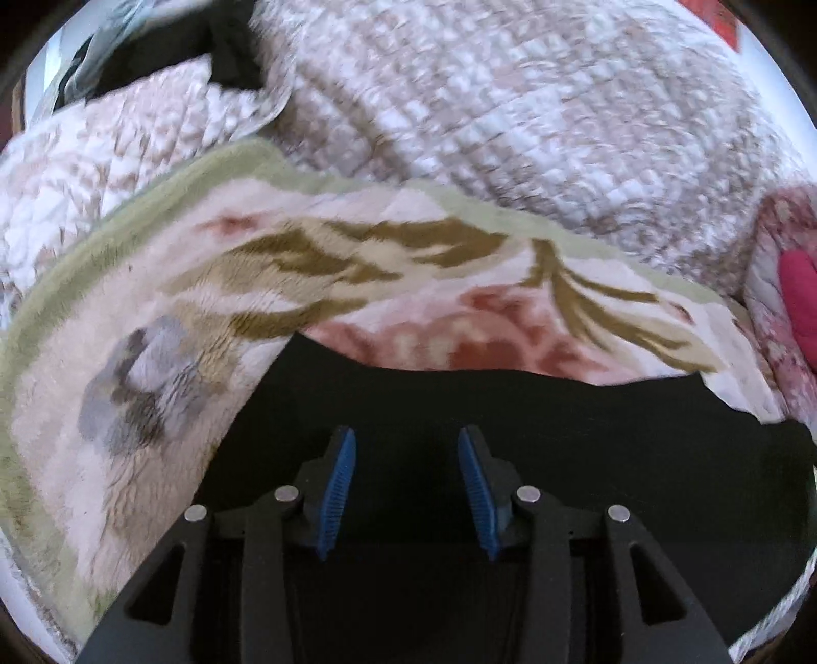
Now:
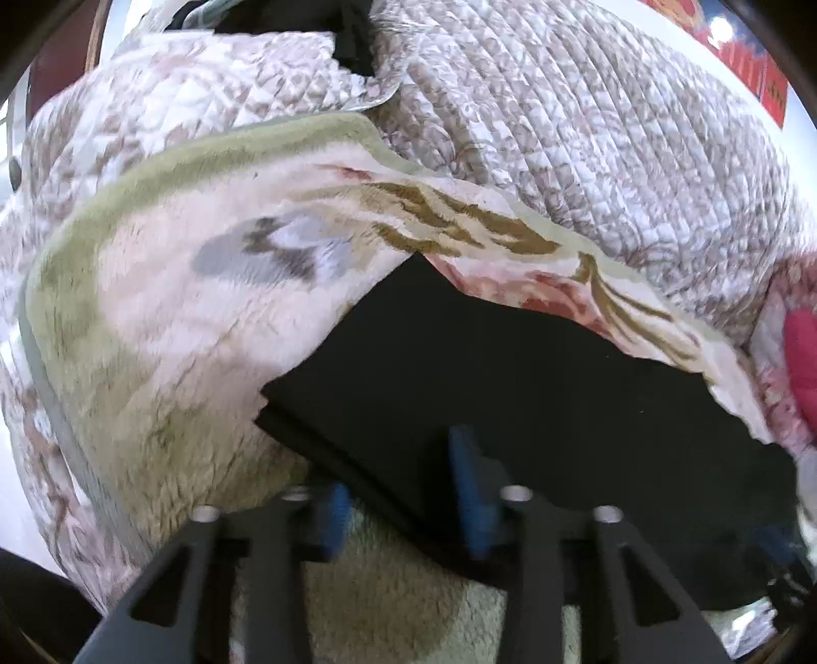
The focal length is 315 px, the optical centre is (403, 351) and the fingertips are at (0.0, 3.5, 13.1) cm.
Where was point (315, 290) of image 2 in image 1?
[170, 448]
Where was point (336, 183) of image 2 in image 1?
[210, 253]
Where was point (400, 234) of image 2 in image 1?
[271, 315]
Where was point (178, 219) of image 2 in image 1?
[62, 364]
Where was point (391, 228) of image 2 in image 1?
[256, 314]
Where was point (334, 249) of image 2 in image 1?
[181, 384]
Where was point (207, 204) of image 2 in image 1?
[85, 331]
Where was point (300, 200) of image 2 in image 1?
[169, 294]
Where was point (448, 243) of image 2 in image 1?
[346, 294]
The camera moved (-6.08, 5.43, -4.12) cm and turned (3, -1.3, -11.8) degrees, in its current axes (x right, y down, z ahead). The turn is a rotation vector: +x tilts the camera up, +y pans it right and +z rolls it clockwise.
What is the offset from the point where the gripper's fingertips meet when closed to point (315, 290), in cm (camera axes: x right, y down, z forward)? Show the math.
Match in image 1: (170, 448)
Lens distortion: too large to triangulate
Estimated depth ≈ 14.2 cm
Right of the camera = (x − centre x) × depth ÷ focal length = (315 − 403) × 14.2 ÷ 315 = -4.0 cm
Down from the camera = (y − centre y) × depth ÷ focal length = (290 − 351) × 14.2 ÷ 315 = -2.7 cm
Offset = (right, down, depth) − fingertips = (-4.0, -2.7, 14.2) − (0.0, 3.5, 13.1) = (-4.0, -6.2, 1.1) cm
Between the fingers? no
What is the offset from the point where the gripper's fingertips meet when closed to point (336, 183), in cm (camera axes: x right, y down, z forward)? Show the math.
Match in image 1: (210, 253)
Lens distortion: too large to triangulate
Estimated depth ≈ 23.6 cm
Right of the camera ≈ -5.8 cm
Down from the camera ≈ -14.3 cm
Offset = (right, down, depth) − fingertips = (-5.8, -14.3, 23.6) − (0.0, 3.5, 13.1) = (-5.8, -17.8, 10.5) cm
Between the fingers? no
